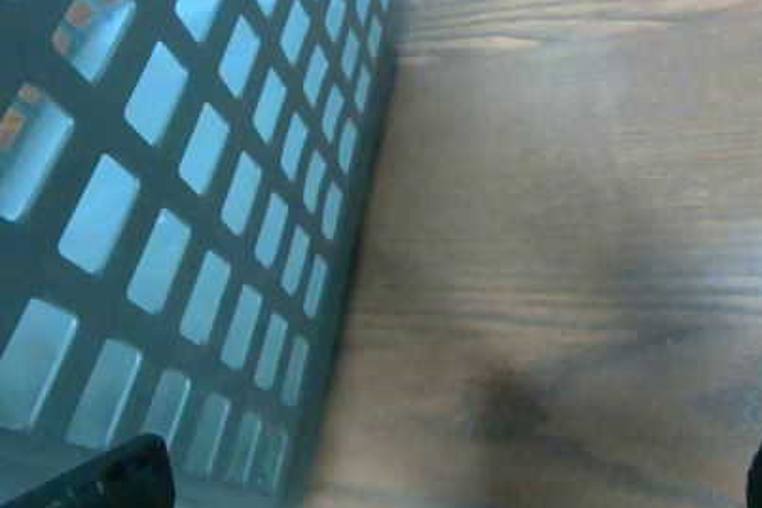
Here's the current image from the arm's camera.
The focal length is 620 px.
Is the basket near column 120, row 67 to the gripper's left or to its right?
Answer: Left
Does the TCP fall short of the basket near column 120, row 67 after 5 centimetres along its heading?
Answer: Yes
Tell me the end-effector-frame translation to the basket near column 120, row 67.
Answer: Left by 7.5 centimetres; up by 4.8 centimetres; forward by 7.0 centimetres
